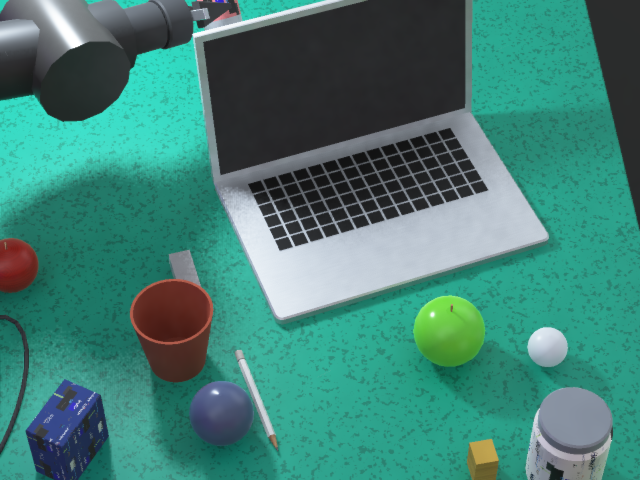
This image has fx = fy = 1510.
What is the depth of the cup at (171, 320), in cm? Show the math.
True size ≈ 11.0 cm
Endpoints: (171, 279), (171, 381)
Apparent size = 381 - 279 = 102 px
Depth = focal length × true size / apparent size = 1510 × 11.0 / 102 = 162.8 cm
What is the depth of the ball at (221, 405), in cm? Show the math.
True size ≈ 6.5 cm
Endpoints: (221, 381), (221, 445)
Apparent size = 445 - 381 = 64 px
Depth = focal length × true size / apparent size = 1510 × 6.5 / 64 = 153.4 cm
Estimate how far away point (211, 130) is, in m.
1.757
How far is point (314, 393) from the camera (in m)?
1.620
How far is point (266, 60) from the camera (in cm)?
172.4
